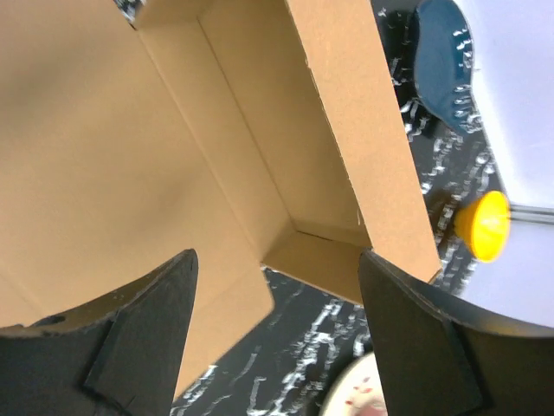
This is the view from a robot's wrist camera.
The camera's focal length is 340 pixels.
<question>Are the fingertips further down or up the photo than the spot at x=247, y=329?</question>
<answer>Up.</answer>
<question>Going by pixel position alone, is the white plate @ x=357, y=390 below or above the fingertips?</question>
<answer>Below.</answer>
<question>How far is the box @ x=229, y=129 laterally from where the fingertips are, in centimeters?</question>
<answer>left by 4.8</answer>
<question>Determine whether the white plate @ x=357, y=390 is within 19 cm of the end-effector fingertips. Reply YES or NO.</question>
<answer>NO.</answer>
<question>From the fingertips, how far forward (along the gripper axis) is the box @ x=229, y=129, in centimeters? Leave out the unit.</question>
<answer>20.0</answer>
